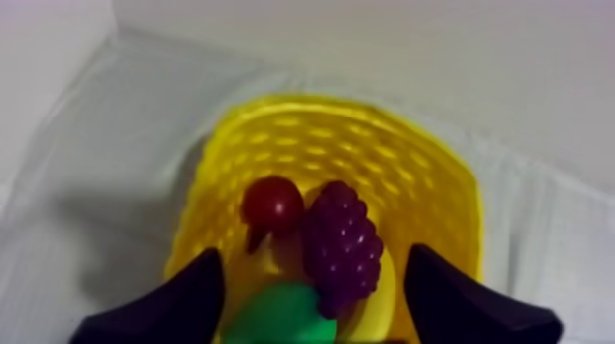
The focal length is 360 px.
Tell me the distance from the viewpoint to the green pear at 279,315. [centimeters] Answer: About 23.4 centimeters
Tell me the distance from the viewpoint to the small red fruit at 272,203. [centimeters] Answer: About 28.6 centimeters
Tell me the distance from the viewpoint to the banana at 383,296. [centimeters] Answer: About 27.8 centimeters
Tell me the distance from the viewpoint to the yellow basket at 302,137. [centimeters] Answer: About 28.7 centimeters
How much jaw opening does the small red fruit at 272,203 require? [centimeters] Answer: About 5.3 centimeters
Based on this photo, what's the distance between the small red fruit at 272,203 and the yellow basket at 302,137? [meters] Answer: About 0.059 meters
